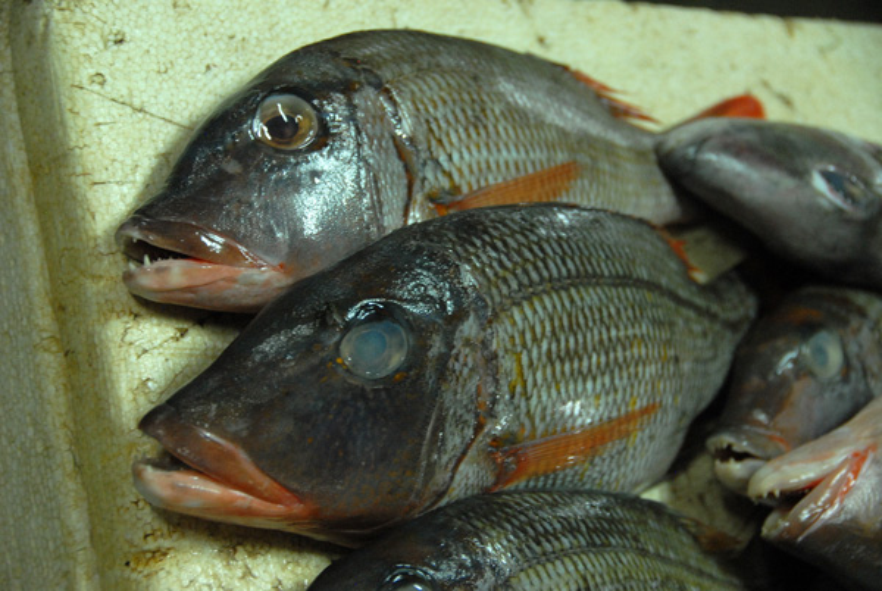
The silver fish at (377, 159) appears at a camera distance of 0.651 m.
